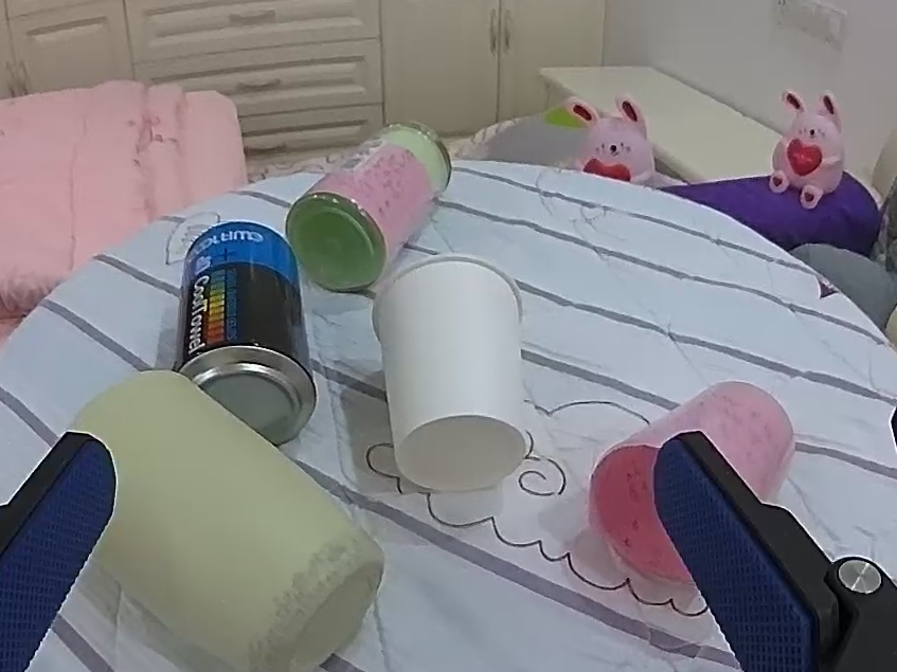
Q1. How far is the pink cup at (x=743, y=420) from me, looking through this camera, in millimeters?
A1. 214 millimeters

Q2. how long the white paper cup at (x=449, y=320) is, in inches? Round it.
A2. 4 inches

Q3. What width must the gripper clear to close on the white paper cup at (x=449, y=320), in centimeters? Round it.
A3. 6 centimeters

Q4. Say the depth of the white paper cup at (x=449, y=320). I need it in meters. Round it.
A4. 0.28 meters

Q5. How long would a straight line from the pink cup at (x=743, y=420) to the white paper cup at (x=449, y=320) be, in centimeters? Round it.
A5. 13 centimeters

